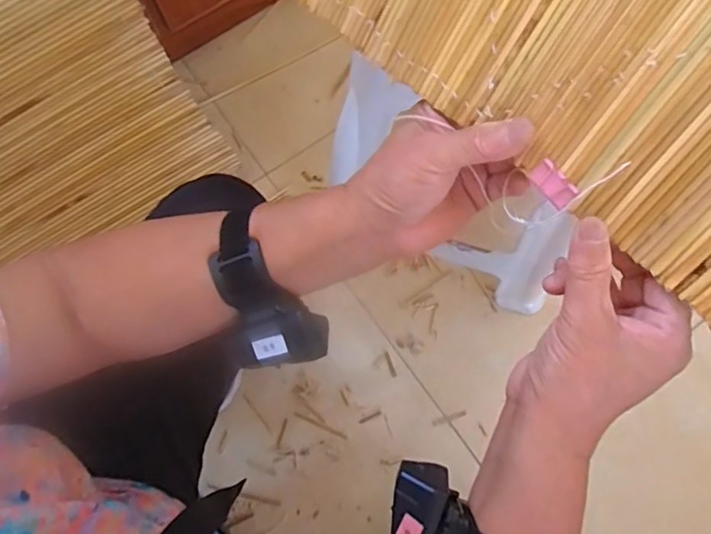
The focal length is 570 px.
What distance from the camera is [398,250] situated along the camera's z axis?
0.357 meters

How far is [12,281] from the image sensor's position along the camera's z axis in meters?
0.353

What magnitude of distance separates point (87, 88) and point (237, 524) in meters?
0.614

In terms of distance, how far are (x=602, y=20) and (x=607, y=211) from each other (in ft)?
0.303

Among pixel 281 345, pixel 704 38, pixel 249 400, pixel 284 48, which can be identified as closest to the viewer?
pixel 704 38

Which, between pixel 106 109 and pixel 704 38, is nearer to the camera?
pixel 704 38

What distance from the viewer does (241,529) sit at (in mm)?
797

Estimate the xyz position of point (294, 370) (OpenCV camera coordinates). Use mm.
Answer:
(-92, 156, 863)

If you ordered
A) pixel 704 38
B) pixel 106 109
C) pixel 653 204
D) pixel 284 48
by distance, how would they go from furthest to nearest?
pixel 284 48, pixel 106 109, pixel 653 204, pixel 704 38

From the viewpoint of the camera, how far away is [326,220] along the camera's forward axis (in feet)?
1.146

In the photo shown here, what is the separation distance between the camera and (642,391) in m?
0.293

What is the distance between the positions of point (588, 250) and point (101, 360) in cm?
31.9

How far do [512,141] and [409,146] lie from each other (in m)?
0.058

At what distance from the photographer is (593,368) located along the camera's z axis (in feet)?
0.930

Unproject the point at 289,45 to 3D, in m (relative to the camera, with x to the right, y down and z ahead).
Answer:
(-0.116, -0.389, 1.004)

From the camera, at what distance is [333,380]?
846mm

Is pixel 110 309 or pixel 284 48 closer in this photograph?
pixel 110 309

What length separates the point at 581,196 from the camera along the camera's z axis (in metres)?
0.294

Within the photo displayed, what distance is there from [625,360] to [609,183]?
8.8 centimetres

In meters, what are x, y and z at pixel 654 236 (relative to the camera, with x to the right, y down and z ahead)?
(0.148, -0.015, 0.283)

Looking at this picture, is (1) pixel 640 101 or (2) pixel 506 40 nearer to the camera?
(1) pixel 640 101

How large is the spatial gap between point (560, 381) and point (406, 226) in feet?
0.400

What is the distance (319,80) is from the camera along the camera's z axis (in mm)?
992
